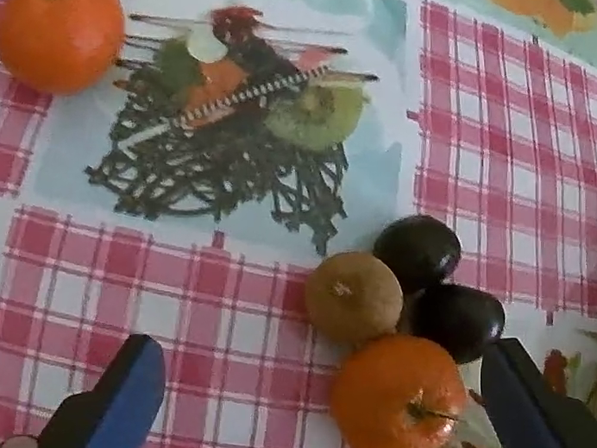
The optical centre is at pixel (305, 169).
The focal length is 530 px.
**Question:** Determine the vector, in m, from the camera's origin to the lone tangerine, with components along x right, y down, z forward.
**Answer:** (-0.070, -0.046, 0.125)

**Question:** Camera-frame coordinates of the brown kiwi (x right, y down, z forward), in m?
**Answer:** (0.009, 0.025, 0.136)

